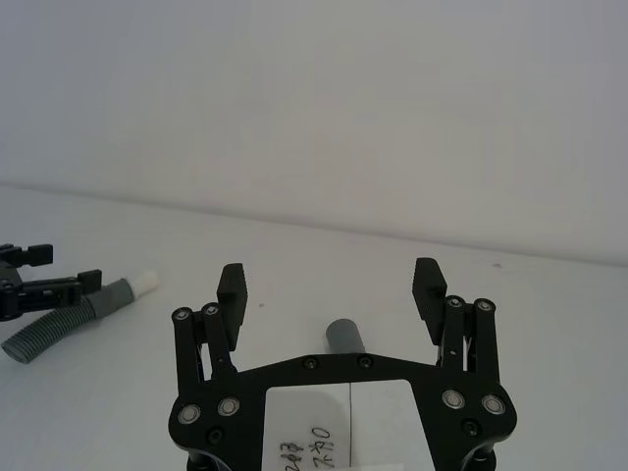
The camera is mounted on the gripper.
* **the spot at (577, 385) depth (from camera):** 327 millimetres
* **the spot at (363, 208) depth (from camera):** 488 millimetres
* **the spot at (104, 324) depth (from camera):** 364 millimetres
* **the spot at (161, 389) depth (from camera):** 312 millimetres
